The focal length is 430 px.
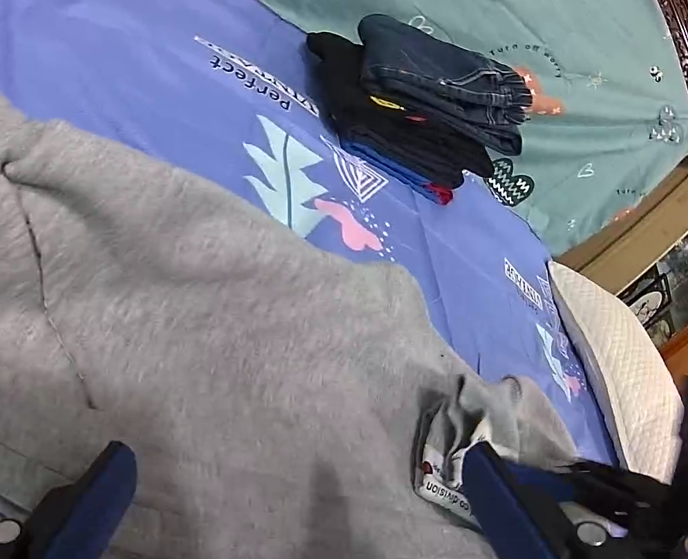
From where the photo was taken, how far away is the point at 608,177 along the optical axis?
0.919 metres

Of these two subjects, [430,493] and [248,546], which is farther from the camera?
[430,493]

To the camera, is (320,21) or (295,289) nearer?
(295,289)

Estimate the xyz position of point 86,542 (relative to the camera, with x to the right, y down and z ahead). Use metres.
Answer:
(-0.055, 0.056, 0.066)

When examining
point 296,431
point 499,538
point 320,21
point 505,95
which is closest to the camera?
point 499,538

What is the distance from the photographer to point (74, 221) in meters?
0.131

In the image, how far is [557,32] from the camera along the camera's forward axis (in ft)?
2.102

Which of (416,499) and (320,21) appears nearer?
(416,499)

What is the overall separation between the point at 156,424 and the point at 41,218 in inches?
3.36

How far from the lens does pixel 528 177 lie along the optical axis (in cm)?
91.6

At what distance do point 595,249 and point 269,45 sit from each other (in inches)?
44.13

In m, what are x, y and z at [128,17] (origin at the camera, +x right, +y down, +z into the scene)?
(-0.210, -0.282, 0.339)

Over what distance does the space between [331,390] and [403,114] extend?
38.0 centimetres

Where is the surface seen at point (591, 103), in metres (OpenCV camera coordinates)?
(0.546, -0.395, 0.758)

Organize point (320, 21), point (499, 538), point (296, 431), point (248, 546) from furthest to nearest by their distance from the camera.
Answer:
point (320, 21) → point (296, 431) → point (248, 546) → point (499, 538)

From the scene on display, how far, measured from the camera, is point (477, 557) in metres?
0.181

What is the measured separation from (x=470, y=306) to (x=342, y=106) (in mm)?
285

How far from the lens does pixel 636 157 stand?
0.873 meters

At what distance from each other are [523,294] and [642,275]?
0.646 m

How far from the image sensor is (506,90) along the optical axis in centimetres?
50.4

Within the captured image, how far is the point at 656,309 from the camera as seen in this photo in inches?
60.66

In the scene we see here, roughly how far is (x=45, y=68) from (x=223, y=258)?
9.17 inches

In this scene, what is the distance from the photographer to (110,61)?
0.294m
